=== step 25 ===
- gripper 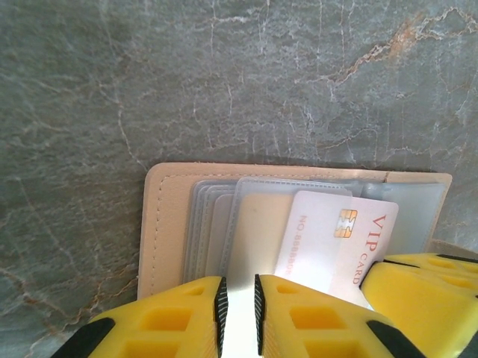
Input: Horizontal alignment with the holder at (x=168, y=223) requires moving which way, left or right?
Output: Left.
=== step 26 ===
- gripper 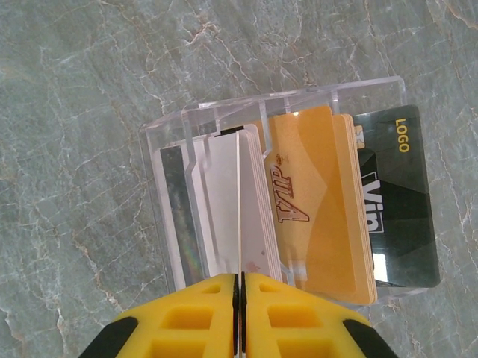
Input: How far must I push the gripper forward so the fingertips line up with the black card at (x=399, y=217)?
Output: 4.7 cm.
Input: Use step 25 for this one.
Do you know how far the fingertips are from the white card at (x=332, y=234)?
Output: 4.5 cm.
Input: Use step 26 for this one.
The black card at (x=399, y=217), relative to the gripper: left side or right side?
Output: Right.
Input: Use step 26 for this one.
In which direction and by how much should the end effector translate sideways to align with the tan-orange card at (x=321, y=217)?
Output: 3.7 cm to the right.
